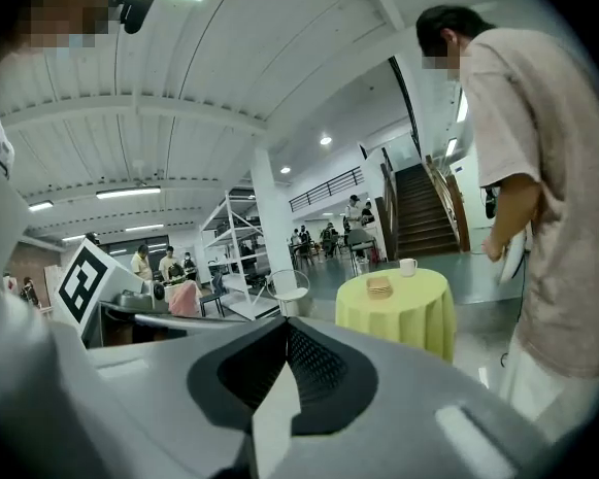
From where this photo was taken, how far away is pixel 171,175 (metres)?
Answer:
2.348 metres
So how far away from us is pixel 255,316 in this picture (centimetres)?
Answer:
201.4 centimetres
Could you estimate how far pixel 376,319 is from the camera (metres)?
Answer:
0.565 metres
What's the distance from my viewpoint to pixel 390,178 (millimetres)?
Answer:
4602 millimetres
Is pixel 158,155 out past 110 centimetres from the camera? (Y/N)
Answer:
Y
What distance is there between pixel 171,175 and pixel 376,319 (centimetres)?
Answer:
365.0 centimetres
